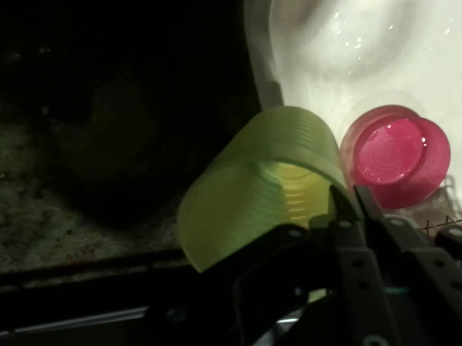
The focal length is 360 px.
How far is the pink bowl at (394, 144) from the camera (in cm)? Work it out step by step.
Real size ≈ 13.3 cm
Edges: (355, 121), (437, 188)
Apparent size = √((437 − 355)² + (188 − 121)²) = 106 px
Distance from the camera = focal length × real size ÷ apparent size = 360 × 13.3 ÷ 106 = 45.2 cm
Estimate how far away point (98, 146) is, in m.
0.215
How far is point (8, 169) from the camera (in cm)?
21.7
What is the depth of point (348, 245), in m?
0.109
